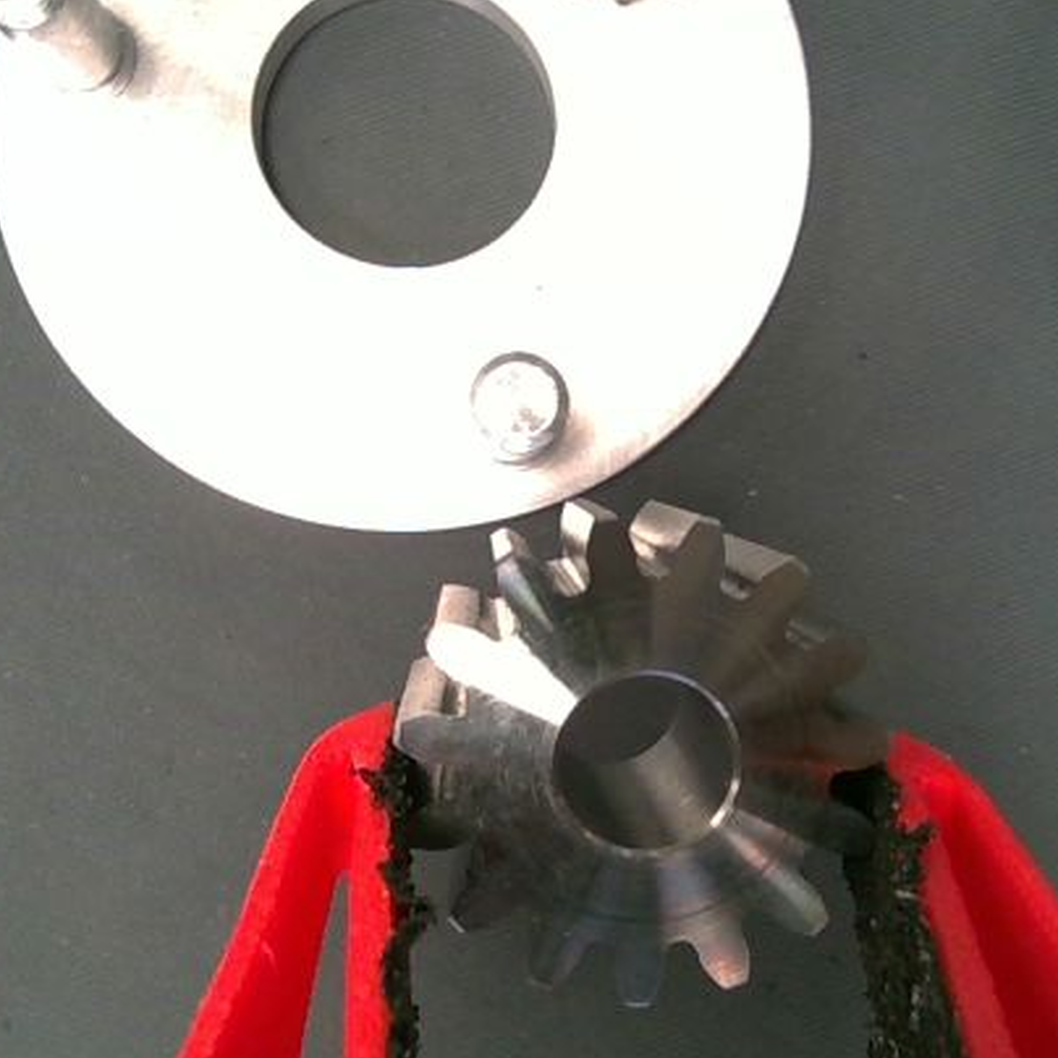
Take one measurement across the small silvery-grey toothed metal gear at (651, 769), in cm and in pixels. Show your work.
True size ≈ 4.4 cm
Edge pixels: (568, 507), (720, 986)
Size in the image = sqrt((720 - 568)^2 + (986 - 507)^2) = 503 px
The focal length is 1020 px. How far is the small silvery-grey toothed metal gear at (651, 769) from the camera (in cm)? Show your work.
Distance from the camera = focal length * true size / size in the image = 1020 * 4.4 / 503 = 8.9 cm
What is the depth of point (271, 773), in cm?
17.1
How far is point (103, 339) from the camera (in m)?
0.169
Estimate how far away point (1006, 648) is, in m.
0.180
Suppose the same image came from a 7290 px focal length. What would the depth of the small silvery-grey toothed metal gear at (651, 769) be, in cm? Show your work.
Distance from the camera = focal length * true size / size in the image = 7290 * 4.4 / 503 = 63.8 cm
